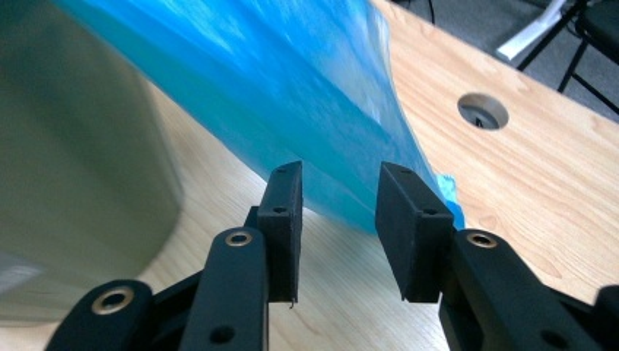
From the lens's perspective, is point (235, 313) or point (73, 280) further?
point (73, 280)

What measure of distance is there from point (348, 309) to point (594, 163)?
0.863 feet

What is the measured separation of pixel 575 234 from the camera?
246 mm

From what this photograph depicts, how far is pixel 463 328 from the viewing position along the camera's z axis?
0.07 meters

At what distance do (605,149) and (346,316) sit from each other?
0.947ft

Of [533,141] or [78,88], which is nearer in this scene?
[78,88]

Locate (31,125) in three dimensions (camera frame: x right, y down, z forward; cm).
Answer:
(-9.9, -1.8, 11.3)

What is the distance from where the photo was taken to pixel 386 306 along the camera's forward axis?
21.3 centimetres

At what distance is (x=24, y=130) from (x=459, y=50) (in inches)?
15.50

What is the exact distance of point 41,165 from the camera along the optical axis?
0.399 ft

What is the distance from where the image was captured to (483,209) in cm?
25.5

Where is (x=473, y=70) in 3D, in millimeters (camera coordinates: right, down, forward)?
(181, -114, 346)

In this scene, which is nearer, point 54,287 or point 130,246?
point 54,287

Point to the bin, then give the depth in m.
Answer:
(79, 146), 0.135 m

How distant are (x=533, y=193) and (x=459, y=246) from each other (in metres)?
0.25

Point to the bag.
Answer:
[278,81]

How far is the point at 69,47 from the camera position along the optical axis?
11.8cm

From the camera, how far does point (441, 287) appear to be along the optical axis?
0.07m

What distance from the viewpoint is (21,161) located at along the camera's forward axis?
11.4cm
